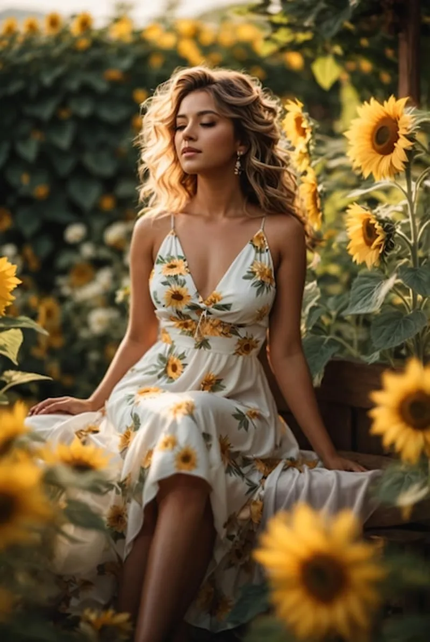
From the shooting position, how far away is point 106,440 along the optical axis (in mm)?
2479

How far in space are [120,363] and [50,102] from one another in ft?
7.81

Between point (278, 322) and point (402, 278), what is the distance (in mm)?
377

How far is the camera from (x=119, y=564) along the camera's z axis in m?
2.29

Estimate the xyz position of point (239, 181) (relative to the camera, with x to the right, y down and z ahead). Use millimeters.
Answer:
(67, -375, 2781)

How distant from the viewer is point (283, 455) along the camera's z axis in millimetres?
2535

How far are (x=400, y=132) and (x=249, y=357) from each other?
0.67 m

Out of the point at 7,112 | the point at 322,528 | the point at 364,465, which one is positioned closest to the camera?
the point at 322,528

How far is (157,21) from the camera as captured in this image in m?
5.61

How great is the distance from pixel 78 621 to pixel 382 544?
67cm

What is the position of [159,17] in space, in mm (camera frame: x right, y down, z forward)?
(-305, -1666, 5660)

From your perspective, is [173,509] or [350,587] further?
[173,509]

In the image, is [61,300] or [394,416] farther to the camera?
[61,300]

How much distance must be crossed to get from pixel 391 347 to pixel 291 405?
28cm

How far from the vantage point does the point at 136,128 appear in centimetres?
492

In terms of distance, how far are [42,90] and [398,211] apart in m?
2.62

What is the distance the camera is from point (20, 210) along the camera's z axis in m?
4.90

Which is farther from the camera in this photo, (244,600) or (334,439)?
(334,439)

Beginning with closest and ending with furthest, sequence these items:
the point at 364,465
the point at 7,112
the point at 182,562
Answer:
the point at 182,562 < the point at 364,465 < the point at 7,112

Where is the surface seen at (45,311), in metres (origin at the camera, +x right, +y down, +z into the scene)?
(-0.73, -0.04, 4.42)

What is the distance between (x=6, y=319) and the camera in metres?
2.39

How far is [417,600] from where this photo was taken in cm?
217

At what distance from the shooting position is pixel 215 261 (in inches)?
104
